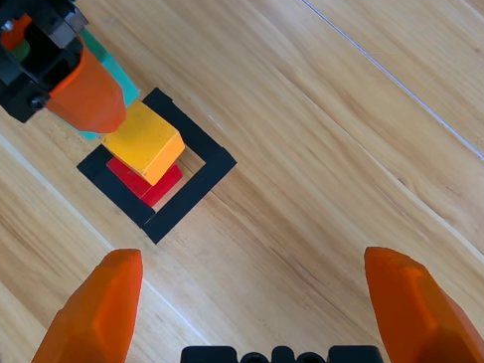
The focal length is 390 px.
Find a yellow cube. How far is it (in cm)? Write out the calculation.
Location: (146, 141)
Opposite edges: (127, 165), (163, 119)
Size in the image = √((163 - 127)² + (165 - 119)²) = 58 px
True size ≈ 4.1 cm
Depth = focal length × true size / size in the image = 390 × 4.1 / 58 = 27.6 cm
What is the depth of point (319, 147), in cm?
34.7
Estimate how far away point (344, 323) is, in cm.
33.4
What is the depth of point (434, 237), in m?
0.339
